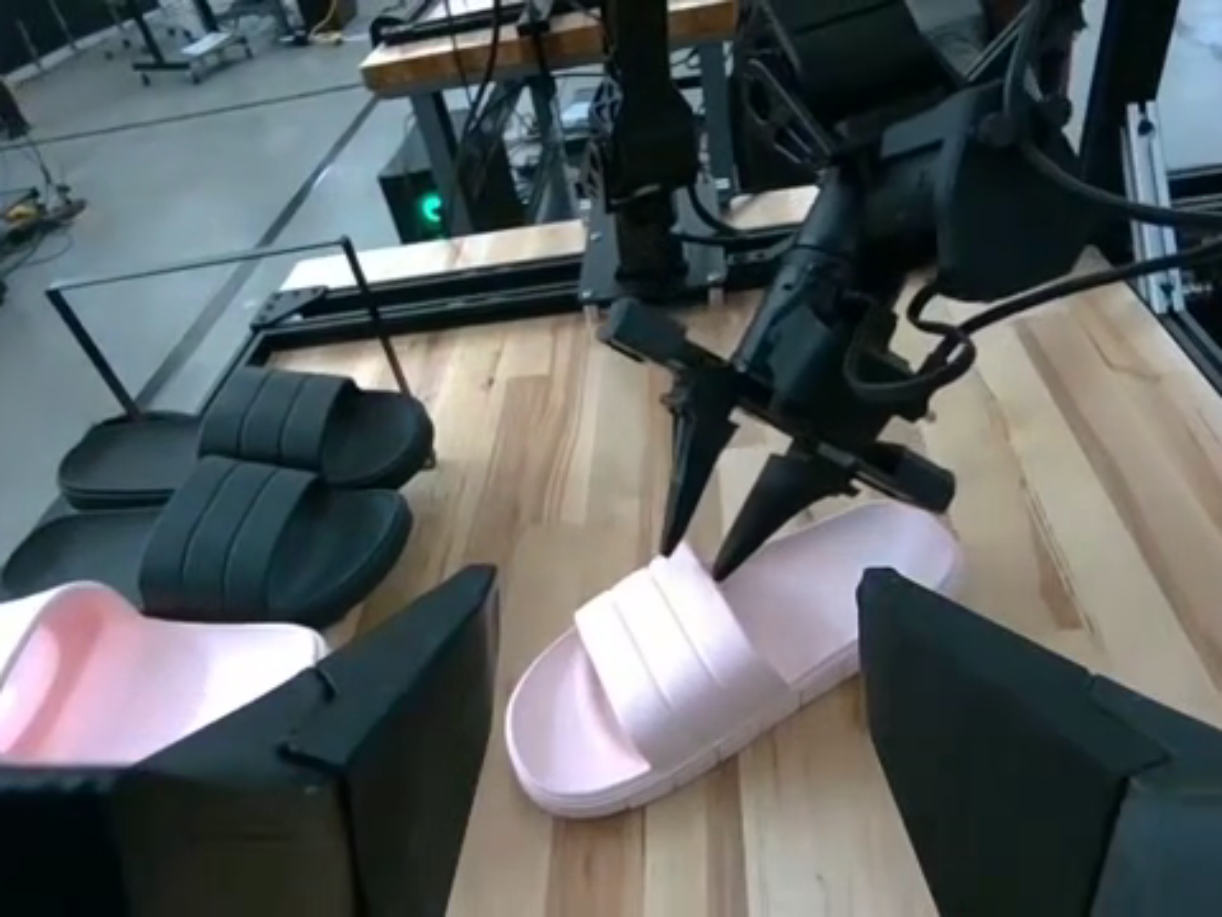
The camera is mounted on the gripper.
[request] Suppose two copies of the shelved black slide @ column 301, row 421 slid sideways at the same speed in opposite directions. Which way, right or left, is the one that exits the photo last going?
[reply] right
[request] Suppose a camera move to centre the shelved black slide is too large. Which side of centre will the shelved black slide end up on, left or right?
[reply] right
